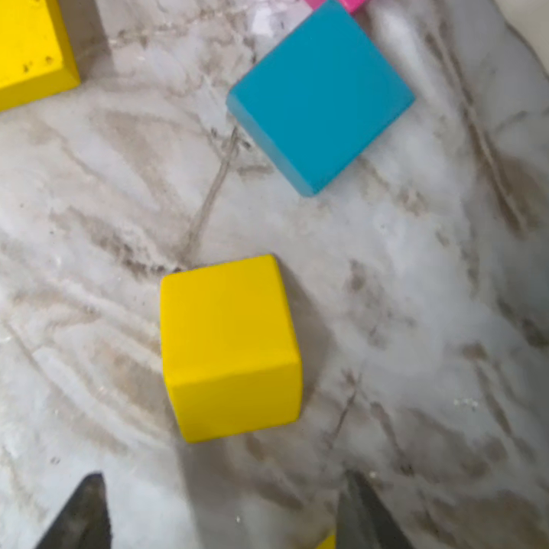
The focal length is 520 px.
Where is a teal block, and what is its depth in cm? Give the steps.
Position in the image: (323, 94)
Edge pixels: (264, 151), (376, 47)
Span in the image = √((376 − 264)² + (151 − 47)²) = 153 px
Physical span ≈ 3.2 cm
Distance = focal length × physical span / span in the image = 520 × 3.2 / 153 = 10.9 cm
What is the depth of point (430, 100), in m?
0.126
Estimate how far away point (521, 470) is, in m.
0.125
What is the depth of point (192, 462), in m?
0.123
